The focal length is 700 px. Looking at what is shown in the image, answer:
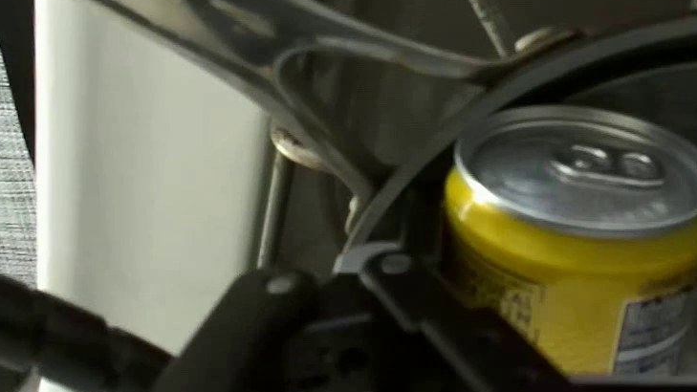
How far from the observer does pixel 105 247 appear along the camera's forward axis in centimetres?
26.6

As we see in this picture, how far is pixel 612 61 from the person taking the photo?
0.15m

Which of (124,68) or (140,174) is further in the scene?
(140,174)

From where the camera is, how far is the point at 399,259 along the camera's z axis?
12.4 cm

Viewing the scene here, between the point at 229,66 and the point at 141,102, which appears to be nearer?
the point at 229,66

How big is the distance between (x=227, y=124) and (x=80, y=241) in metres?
0.07

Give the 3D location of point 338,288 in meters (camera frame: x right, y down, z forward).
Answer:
(-0.001, 0.016, 0.125)

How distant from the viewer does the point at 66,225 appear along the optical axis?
0.26 m

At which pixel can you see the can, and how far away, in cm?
[574,308], 12.7 cm

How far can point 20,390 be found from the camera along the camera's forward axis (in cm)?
58.5

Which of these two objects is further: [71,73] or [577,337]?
[71,73]

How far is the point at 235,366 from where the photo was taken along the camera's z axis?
99mm

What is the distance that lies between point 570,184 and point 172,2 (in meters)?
0.08

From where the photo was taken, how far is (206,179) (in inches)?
9.95

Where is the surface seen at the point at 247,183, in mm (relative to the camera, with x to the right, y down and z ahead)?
(-35, -5, 253)

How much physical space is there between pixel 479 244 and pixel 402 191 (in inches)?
1.09

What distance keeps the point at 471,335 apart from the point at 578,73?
0.258 feet

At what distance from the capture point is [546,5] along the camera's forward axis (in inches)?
8.50
